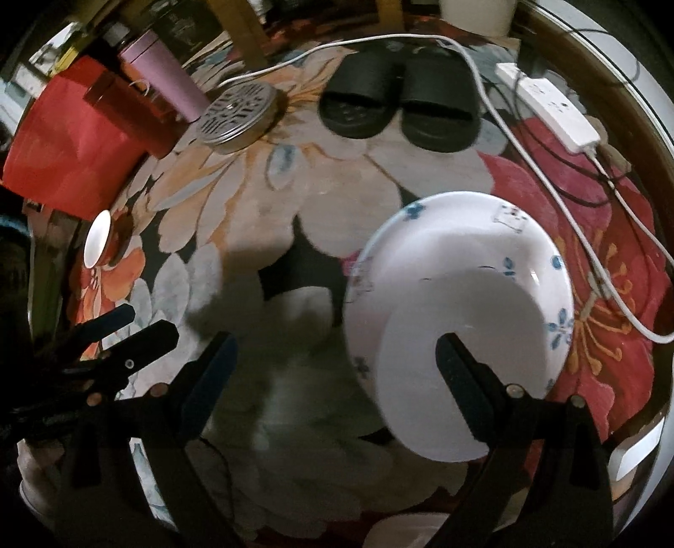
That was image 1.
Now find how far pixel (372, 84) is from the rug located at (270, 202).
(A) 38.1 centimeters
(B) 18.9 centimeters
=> B
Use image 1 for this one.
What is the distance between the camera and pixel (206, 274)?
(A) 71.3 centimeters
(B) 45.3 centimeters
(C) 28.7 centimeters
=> C
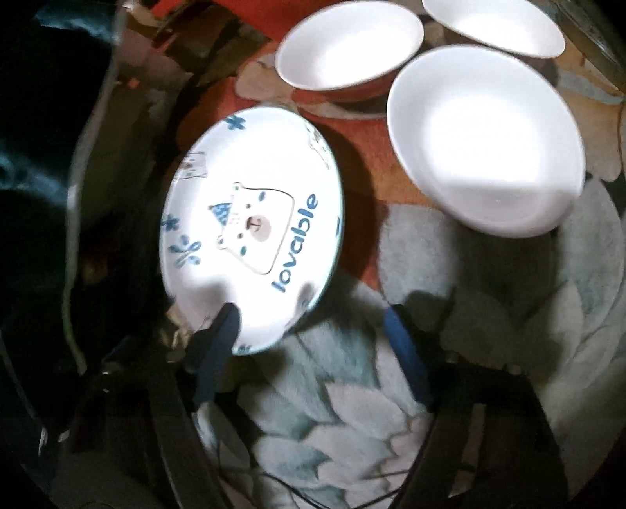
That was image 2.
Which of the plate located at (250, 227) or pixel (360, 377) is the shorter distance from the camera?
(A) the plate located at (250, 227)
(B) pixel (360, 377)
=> B
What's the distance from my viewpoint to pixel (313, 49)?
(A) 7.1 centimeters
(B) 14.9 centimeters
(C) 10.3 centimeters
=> B
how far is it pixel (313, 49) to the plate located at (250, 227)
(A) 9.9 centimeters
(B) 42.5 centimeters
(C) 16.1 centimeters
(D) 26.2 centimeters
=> C
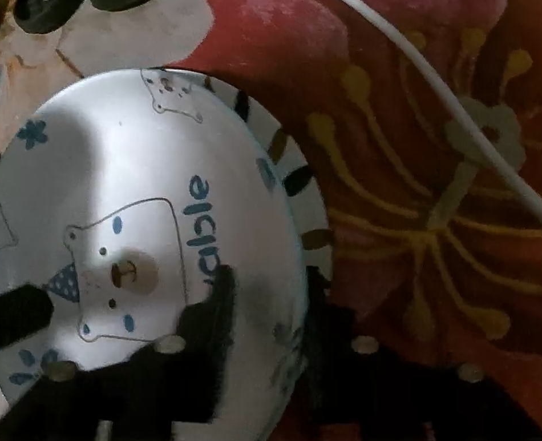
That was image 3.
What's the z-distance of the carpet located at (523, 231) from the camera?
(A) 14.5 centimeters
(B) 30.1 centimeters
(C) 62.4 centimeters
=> A
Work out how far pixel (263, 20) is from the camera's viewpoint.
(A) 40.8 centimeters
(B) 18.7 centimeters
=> B
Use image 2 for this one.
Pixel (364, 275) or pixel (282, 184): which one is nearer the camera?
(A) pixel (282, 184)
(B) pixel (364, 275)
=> B
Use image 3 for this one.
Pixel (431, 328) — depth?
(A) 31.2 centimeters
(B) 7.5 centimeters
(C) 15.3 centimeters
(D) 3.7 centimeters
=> C
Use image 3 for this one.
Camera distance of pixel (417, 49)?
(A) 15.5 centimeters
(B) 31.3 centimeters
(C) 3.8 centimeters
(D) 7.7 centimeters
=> A
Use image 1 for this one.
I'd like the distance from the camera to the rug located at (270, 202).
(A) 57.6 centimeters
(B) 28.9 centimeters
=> B
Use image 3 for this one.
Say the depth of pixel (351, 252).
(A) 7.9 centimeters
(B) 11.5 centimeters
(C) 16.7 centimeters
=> C
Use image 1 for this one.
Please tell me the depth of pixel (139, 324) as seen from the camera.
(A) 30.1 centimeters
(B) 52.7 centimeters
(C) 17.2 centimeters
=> A
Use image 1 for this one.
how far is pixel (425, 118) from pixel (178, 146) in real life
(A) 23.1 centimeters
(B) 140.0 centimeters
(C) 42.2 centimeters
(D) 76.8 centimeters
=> C
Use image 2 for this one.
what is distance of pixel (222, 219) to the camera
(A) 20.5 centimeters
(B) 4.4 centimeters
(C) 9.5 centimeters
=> A
